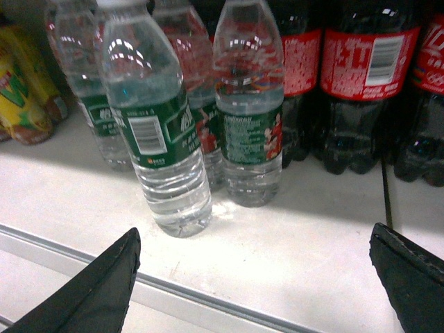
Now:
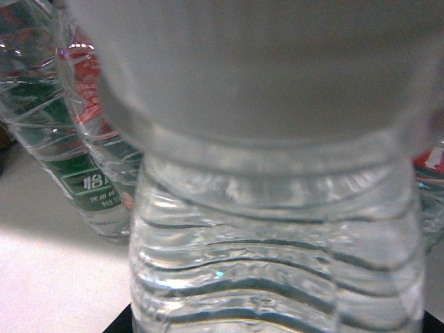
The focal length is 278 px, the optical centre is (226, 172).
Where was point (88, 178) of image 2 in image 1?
[102, 110]
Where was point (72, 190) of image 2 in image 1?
[93, 119]
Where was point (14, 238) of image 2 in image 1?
[55, 167]
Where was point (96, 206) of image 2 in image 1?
[105, 132]
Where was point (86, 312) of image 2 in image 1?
[91, 201]
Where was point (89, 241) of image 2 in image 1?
[100, 169]
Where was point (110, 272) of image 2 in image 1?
[110, 184]
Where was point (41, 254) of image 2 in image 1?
[69, 174]
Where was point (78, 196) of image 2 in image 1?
[96, 124]
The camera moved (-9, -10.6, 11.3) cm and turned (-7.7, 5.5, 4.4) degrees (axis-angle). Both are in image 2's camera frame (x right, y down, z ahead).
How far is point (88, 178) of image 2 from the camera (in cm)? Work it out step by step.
Match in image 1: (102, 110)
Lens distortion: small
With the camera's turn undone = (102, 110) rotated by (7.7, -5.5, -4.4) degrees = (56, 77)
Disparity in y = 77 - 178 = -101 px
Pixels from centre = 77 - 172 = -95 px
Depth = (focal length * move down - pixels from centre * move ahead) / disparity = (278 * (-10.6) - (-95) * 11.3) / (-101) = (-2946.8 - (-1073.5)) / (-101) = -1873.3 / (-101) = 18.5 cm
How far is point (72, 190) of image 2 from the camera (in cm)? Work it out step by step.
Match in image 1: (93, 119)
Lens distortion: small
With the camera's turn undone = (93, 119) rotated by (7.7, -5.5, -4.4) degrees = (48, 88)
Disparity in y = 88 - 190 = -102 px
Pixels from centre = 88 - 172 = -84 px
Depth = (focal length * move down - pixels from centre * move ahead) / disparity = (278 * (-10.6) - (-84) * 11.3) / (-102) = (-2946.8 - (-949.2)) / (-102) = -1997.6 / (-102) = 19.6 cm
